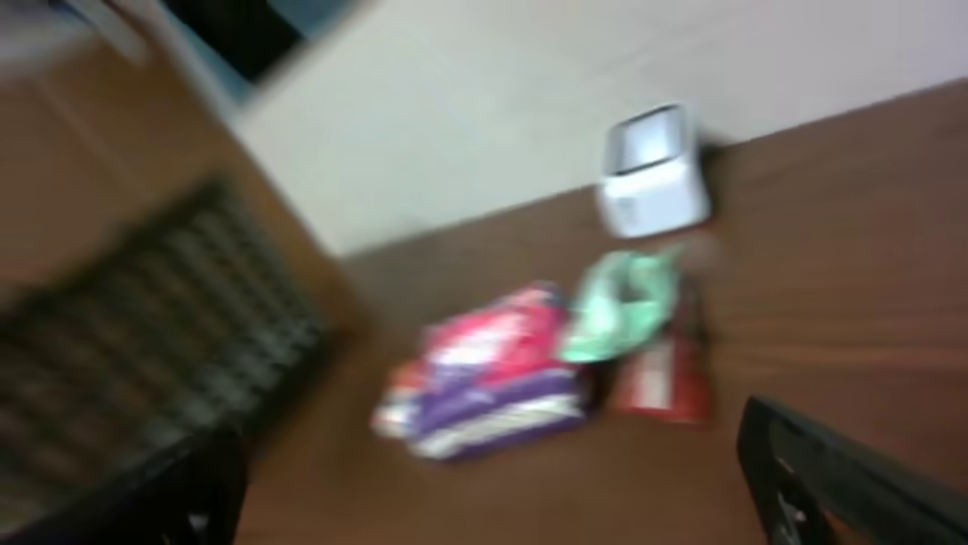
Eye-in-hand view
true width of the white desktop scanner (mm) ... 90
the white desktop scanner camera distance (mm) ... 465
